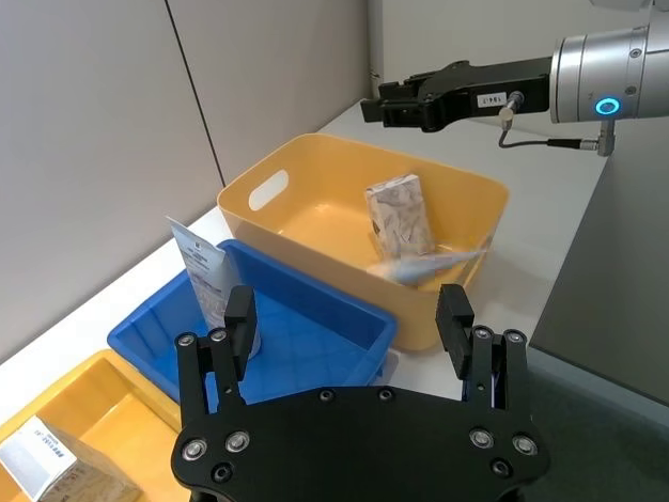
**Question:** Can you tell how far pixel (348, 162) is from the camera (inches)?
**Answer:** 23.6

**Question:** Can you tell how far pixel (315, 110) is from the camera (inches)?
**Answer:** 34.1

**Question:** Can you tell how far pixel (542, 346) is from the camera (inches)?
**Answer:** 48.3

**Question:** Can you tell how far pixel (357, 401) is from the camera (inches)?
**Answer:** 5.0

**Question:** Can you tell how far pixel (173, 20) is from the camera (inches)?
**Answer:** 19.6

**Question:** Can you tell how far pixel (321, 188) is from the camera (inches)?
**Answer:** 25.8

